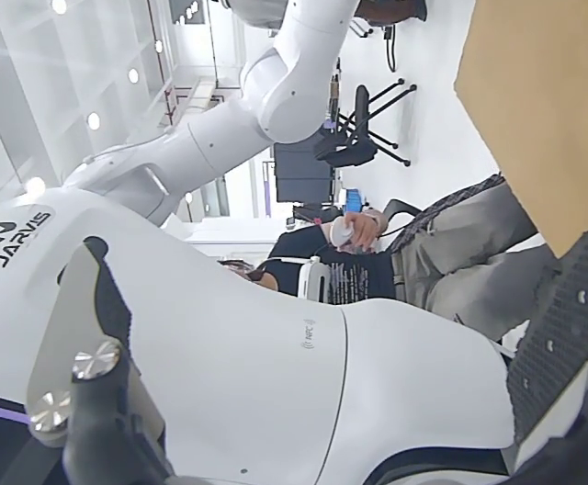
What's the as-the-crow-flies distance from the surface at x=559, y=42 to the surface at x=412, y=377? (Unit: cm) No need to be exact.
The distance is about 33 cm.
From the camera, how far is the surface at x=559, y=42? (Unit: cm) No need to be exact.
That's 22 cm.
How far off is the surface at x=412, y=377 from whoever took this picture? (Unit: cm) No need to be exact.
Somewhere near 44 cm.
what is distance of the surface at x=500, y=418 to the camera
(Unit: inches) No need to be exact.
17 in from the camera.
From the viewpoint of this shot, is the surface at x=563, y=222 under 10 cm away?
no
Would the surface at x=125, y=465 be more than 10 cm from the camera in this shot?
no
